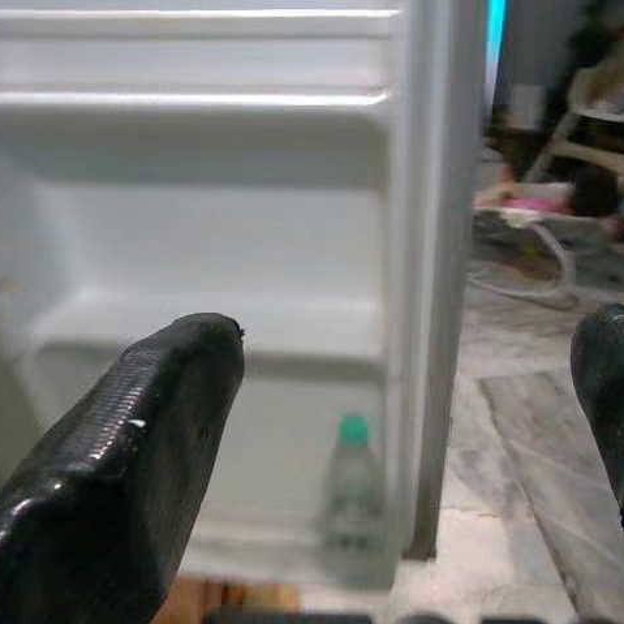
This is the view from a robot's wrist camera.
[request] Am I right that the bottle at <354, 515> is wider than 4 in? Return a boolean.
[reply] false
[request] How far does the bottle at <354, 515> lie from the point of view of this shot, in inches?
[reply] 21.4 in
